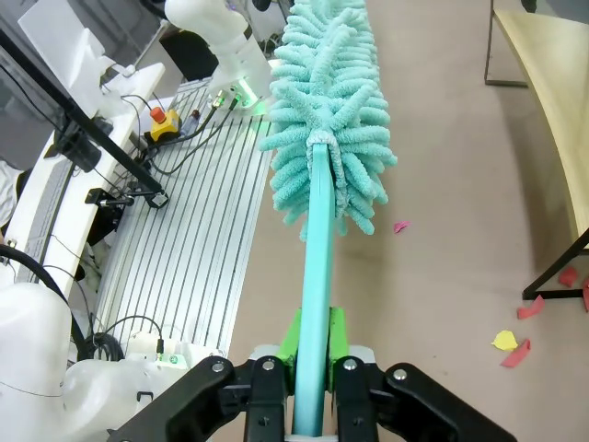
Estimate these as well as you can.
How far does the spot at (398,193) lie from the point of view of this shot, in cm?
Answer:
Its depth is about 45.5 cm.
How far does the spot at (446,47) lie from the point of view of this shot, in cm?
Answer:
Its depth is about 51.9 cm.
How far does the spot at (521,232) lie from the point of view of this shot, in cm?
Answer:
Its depth is about 35.2 cm.
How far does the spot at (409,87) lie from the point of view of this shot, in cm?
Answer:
Its depth is about 52.0 cm.
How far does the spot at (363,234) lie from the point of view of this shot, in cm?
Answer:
Its depth is about 45.6 cm.
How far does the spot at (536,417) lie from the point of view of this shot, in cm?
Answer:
Its depth is about 25.6 cm.
